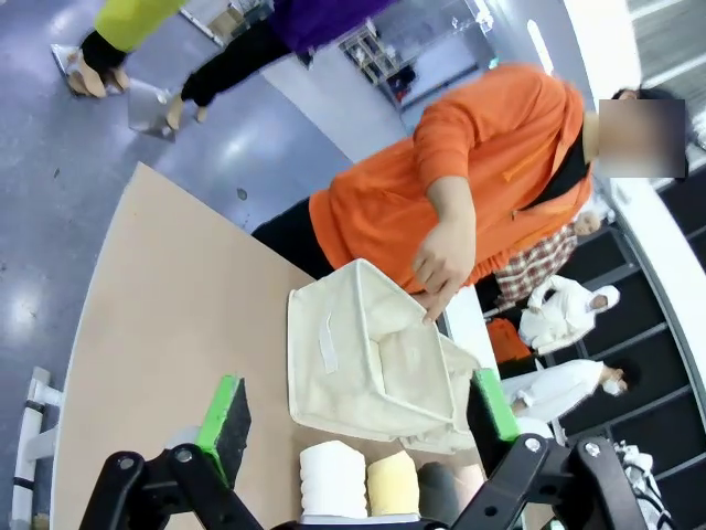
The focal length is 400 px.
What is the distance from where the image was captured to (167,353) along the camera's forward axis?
0.400 m

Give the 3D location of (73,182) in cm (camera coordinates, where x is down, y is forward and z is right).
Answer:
(-33.4, 122.7, -105.1)

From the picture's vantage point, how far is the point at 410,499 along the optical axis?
1.789 feet

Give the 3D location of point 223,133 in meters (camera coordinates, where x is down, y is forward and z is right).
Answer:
(-0.818, 2.191, -0.762)

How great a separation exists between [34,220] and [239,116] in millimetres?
1646

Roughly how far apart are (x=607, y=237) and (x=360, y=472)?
484.1 centimetres

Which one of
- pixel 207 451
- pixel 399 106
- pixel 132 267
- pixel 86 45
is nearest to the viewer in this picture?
pixel 207 451

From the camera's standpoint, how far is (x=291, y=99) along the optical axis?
315.9cm

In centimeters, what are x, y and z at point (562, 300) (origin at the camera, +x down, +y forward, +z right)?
(24.0, 295.3, 171.1)

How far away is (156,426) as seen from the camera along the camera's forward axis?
0.348m

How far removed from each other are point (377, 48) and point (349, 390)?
4.651 m

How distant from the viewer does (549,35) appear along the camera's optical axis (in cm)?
307.9

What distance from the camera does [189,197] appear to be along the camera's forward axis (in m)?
0.532

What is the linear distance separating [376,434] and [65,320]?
103.2 cm

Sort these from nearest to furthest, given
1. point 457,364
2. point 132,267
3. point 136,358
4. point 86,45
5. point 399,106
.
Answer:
point 136,358, point 132,267, point 457,364, point 86,45, point 399,106

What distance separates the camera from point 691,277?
3236 mm

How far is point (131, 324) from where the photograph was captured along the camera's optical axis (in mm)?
375

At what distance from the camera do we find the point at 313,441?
53.4cm

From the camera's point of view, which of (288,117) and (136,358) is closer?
(136,358)

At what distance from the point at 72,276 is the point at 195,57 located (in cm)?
182.3

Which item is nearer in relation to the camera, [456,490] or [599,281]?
[456,490]

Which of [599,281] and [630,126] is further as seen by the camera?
[599,281]

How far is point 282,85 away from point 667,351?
4.542 meters
